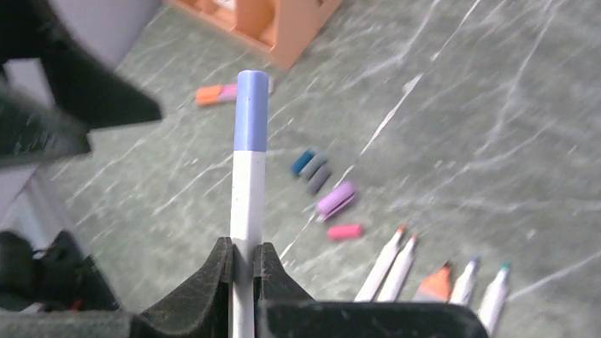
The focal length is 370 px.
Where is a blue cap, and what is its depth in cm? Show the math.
Location: (251, 98)
Opposite edges: (250, 150), (253, 70)
Size in the image = sqrt((253 - 250)**2 + (150 - 70)**2) = 80 px
Actual size ~ 3.0 cm
Distance = focal length * actual size / size in the image = 370 * 3.0 / 80 = 13.9 cm
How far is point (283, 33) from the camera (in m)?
0.426
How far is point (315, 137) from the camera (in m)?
0.416
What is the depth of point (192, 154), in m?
0.506
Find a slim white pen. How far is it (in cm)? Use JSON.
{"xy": [390, 250], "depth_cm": 33.4}
